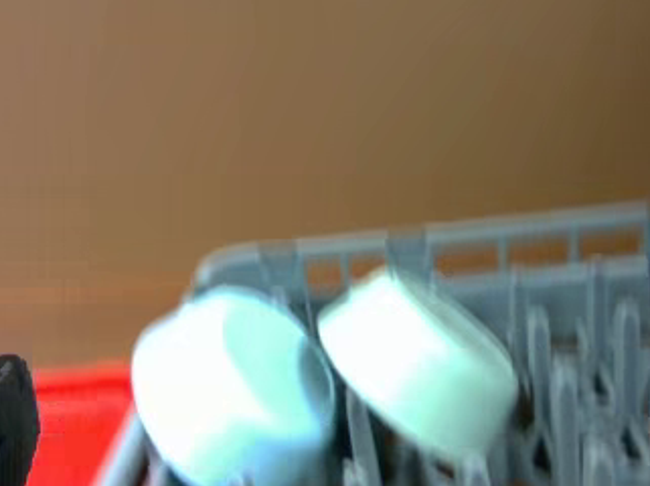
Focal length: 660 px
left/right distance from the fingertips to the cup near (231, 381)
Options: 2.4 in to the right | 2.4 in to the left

2.4 in to the left

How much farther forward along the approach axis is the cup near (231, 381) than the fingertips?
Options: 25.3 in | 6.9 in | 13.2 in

6.9 in

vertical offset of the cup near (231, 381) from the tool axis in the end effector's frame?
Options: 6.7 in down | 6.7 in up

6.7 in down

